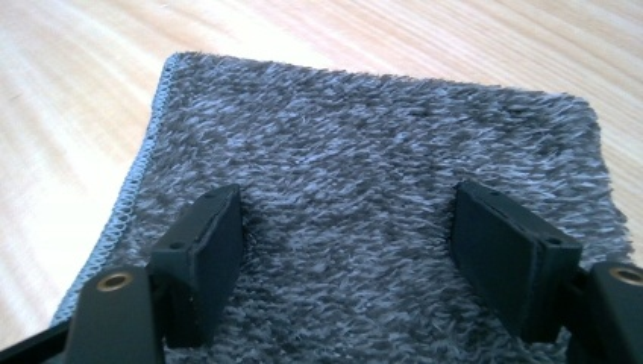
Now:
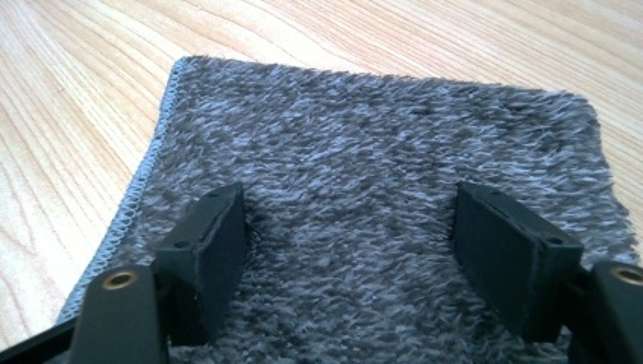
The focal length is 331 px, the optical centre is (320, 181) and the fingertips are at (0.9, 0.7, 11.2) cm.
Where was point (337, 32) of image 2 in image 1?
[310, 31]
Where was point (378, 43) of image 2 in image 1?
[351, 43]
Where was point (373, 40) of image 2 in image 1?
[346, 40]
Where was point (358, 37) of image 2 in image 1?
[331, 36]
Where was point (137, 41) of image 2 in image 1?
[99, 42]
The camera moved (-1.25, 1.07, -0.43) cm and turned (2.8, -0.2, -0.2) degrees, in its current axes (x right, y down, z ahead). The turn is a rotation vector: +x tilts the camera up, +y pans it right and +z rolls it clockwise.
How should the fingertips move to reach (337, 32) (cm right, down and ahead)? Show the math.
Match in image 1: (310, 31)
Lens distortion: small
Corrected for the turn = (310, 31) rotated by (-2.8, 0.2, 0.2) degrees = (312, 50)
Disparity in x = 312 - 337 = -25 px
Pixels from centre = 312 - 320 = -8 px
Depth = (focal length * move right - pixels from centre * move ahead) / disparity = (331 * (-1.25) - (-8) * (-0.43)) / (-25) = (-413.75 - 3.44) / (-25) = -417.19 / (-25) = 16.7 cm
Right of the camera = (x - centre x) * depth / focal length = (337 - 320) * 16.7 / 331 = 0.9 cm
Down from the camera = (y - centre y) * depth / focal length = (32 - 181) * 16.7 / 331 = -7.5 cm
From the fingertips = (right, down, depth) - fingertips = (0.9, -7.5, 16.7) - (0.9, 0.7, 11.2) = (0.0, -8.2, 5.5) cm
Between the fingers? no
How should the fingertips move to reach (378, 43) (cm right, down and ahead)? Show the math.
Match in image 1: (351, 43)
Lens distortion: small
Corrected for the turn = (351, 43) rotated by (-2.8, 0.2, 0.2) degrees = (352, 62)
Disparity in x = 352 - 378 = -26 px
Pixels from centre = 352 - 320 = 32 px
Depth = (focal length * move right - pixels from centre * move ahead) / disparity = (331 * (-1.25) - 32 * (-0.43)) / (-26) = (-413.75 - (-13.76)) / (-26) = -399.99 / (-26) = 15.4 cm
Right of the camera = (x - centre x) * depth / focal length = (378 - 320) * 15.4 / 331 = 2.7 cm
Down from the camera = (y - centre y) * depth / focal length = (43 - 181) * 15.4 / 331 = -6.4 cm
From the fingertips = (right, down, depth) - fingertips = (2.7, -6.4, 15.4) - (0.9, 0.7, 11.2) = (1.8, -7.1, 4.2) cm
Between the fingers? no
